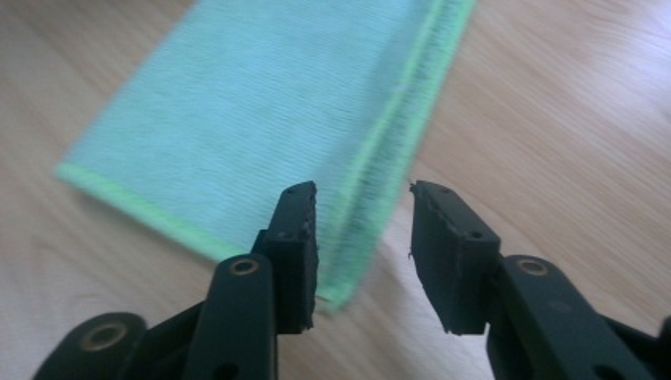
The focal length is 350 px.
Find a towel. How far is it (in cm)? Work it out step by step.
Location: (277, 97)
Edge pixels: (156, 49), (411, 159)
Size in pixels = √((411 − 156)² + (159 − 49)²) = 278 px
Real size ≈ 13.8 cm
Distance = focal length × real size ÷ size in pixels = 350 × 13.8 ÷ 278 = 17.4 cm
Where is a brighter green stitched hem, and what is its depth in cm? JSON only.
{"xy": [87, 179], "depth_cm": 14.3}
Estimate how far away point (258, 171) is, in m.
0.15
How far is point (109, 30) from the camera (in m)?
0.18
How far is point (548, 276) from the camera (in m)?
0.07
